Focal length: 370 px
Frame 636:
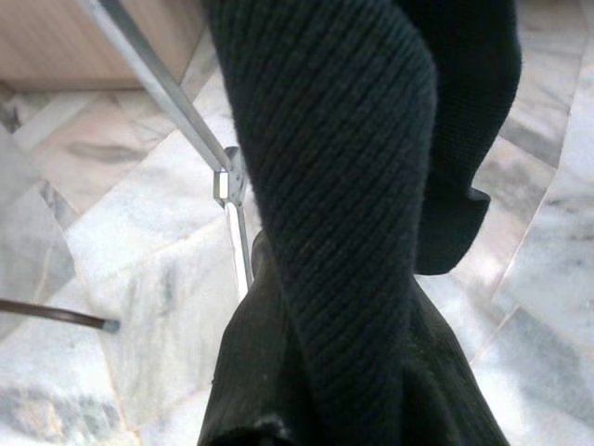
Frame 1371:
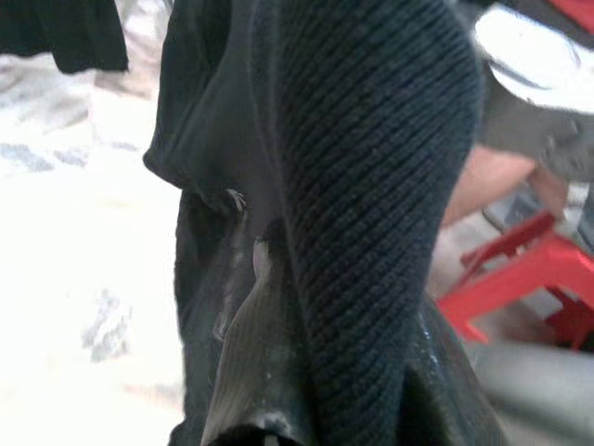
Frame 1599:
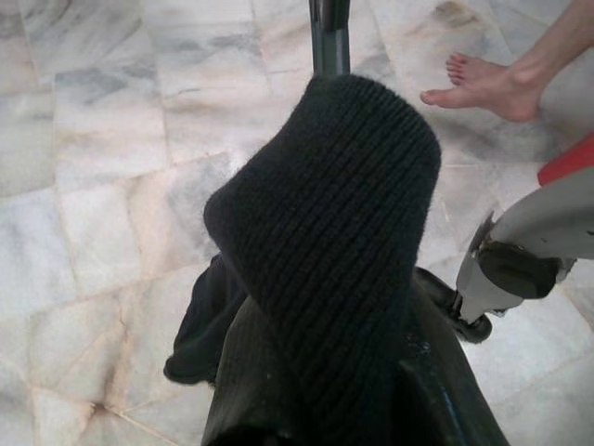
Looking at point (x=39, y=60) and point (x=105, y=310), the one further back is point (x=39, y=60).
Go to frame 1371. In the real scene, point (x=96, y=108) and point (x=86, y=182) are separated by 10 in, point to point.
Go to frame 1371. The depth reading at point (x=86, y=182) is 38 in.
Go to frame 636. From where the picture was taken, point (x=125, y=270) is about 31 in away.
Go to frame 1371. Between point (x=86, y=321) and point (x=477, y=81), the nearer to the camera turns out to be point (x=477, y=81).
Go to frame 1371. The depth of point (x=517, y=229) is 39 in.
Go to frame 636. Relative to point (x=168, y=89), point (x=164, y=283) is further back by 17 in.
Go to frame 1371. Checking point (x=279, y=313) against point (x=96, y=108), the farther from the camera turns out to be point (x=96, y=108).
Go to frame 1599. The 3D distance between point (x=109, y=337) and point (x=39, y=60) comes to 30 in.
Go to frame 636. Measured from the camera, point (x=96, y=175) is 36 in away.
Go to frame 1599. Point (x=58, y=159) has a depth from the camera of 35 in.
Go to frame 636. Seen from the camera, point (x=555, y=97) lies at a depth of 32 in.
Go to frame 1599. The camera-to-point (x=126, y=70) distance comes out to 38 in.
